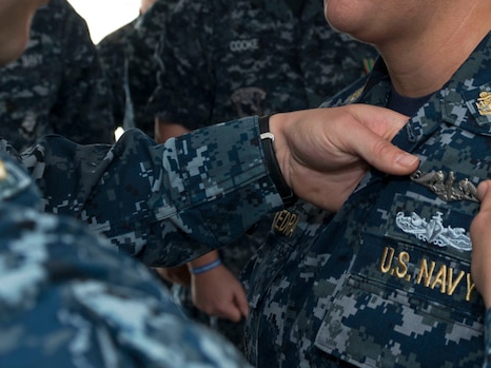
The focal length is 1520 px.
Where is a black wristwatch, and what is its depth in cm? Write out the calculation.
Pixel: (274, 162)
Opposite edges: (259, 117), (289, 207)
Size in pixels = √((289 - 259)² + (207 - 117)²) = 95 px
True size ≈ 7.3 cm
Distance from the camera = focal length × true size / size in pixels = 1520 × 7.3 / 95 = 116.8 cm
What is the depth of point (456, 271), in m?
1.075
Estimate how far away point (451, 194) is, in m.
1.106
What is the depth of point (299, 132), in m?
1.174
